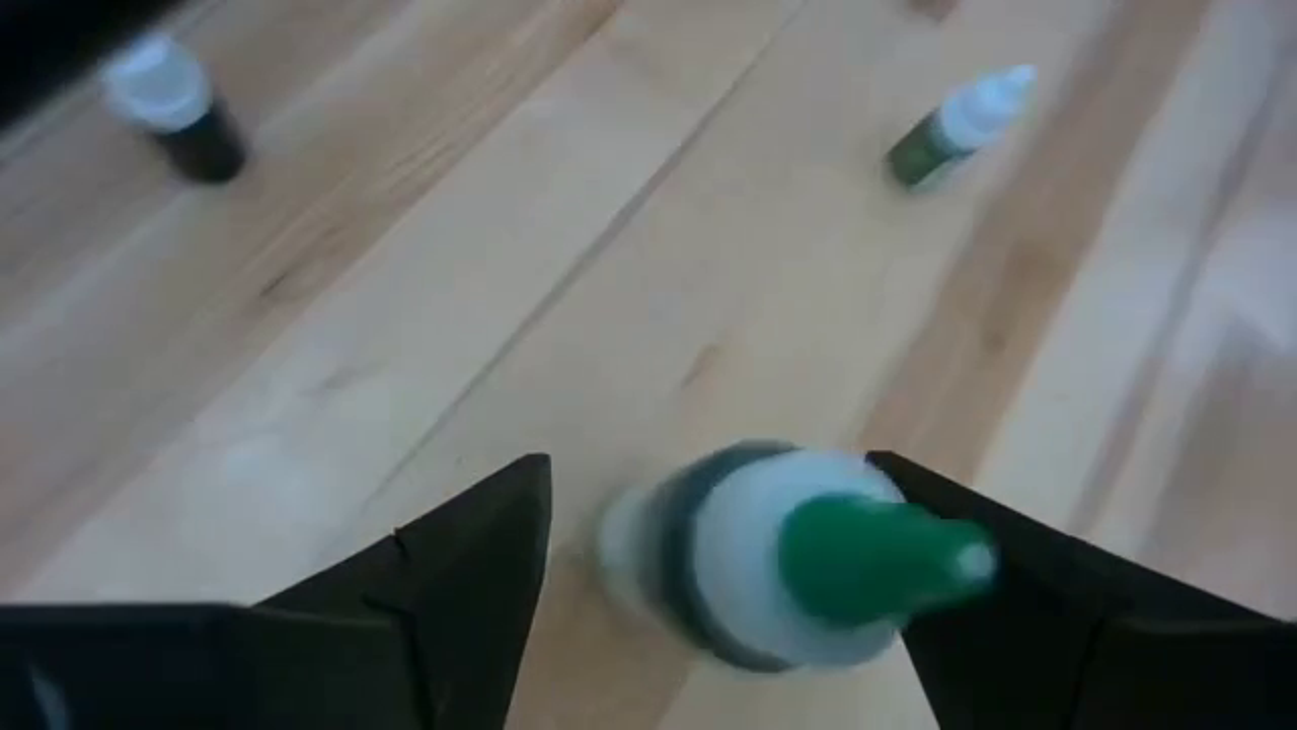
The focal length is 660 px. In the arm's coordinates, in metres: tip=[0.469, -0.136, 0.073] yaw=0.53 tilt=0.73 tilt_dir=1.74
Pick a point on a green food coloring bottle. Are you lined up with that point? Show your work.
Green food coloring bottle: pixel (803, 558)
Where the gripper would land if lowered straight down: (713, 486)
Offset right in the picture ≈ -0.001 m
Offset up in the picture ≈ -0.013 m
Picture right, in the arm's axes = (cos(yaw), sin(yaw)) = (cos(0.53), sin(0.53)) = (0.863, 0.506)
Picture up, in the arm's axes = (-sin(yaw), cos(yaw)) = (-0.506, 0.863)
Move = offset right · picture right + offset up · picture up = -0.001 · (0.863, 0.506) + (-0.013) · (-0.506, 0.863) = (0.006, -0.012) m
New position = tip + move = (0.469, -0.136) + (0.006, -0.012) = (0.475, -0.148) m
Length of the move = √(0.006² + (-0.012)²) = 0.013 m
Lined up (within 0.02 m)? 0.013 < 0.02, so yes
